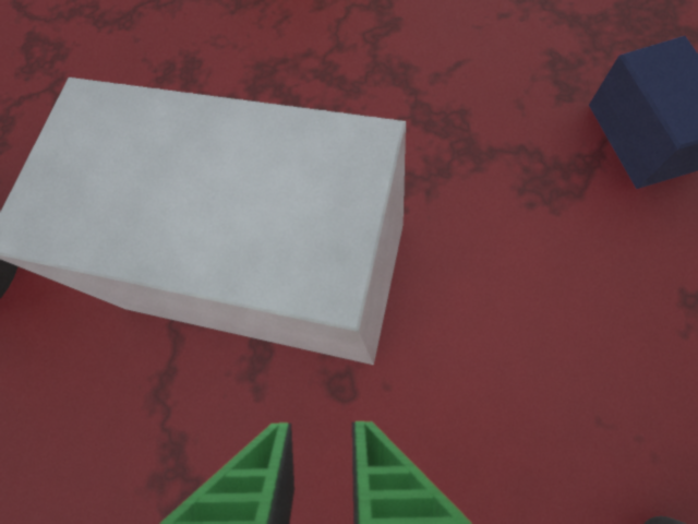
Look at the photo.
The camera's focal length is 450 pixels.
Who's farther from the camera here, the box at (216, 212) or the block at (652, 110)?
the block
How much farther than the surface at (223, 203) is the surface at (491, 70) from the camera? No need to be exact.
roughly 11 centimeters
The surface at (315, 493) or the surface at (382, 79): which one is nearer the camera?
the surface at (315, 493)
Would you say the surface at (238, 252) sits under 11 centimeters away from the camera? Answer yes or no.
no
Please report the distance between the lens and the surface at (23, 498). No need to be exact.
roughly 21 centimeters
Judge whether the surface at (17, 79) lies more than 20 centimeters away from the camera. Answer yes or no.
yes
